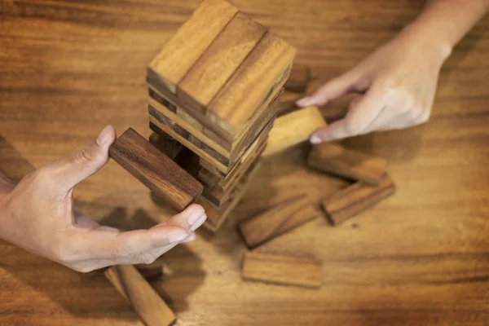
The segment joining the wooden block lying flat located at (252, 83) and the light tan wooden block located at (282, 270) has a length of 216 mm.
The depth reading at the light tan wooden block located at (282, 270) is 625 mm.
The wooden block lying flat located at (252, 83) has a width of 27 mm.
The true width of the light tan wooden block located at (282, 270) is 25 mm.
